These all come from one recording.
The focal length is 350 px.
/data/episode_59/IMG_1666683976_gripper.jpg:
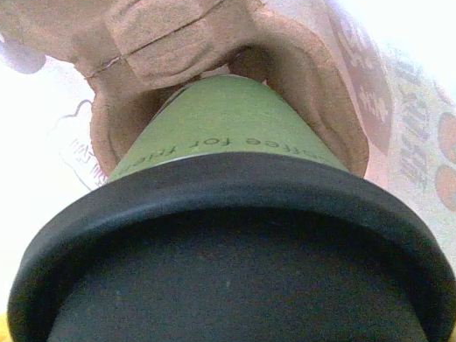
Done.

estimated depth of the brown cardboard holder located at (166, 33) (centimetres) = 12.9
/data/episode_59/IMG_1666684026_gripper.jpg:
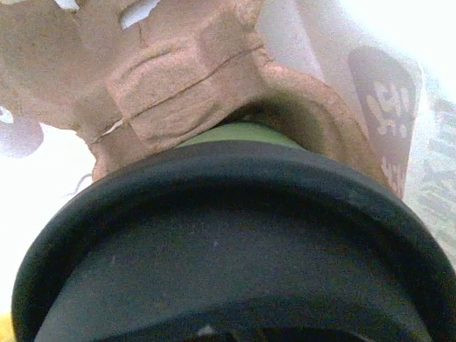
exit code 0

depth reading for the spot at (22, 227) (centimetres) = 18.8
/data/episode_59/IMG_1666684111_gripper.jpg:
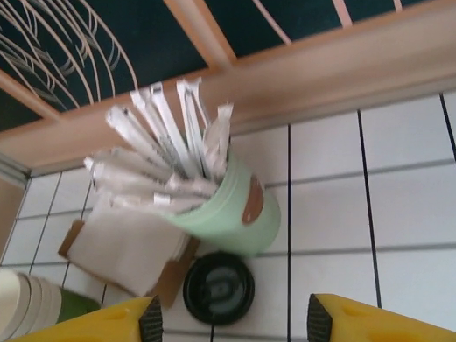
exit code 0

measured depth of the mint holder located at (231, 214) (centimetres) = 36.2
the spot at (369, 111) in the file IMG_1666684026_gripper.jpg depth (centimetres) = 15.3
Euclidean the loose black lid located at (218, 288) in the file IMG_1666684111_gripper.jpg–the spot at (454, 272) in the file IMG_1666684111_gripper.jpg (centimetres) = 26.2
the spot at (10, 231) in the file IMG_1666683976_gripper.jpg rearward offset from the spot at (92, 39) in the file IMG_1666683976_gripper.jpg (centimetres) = 8.7
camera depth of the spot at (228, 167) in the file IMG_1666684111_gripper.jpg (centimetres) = 33.4
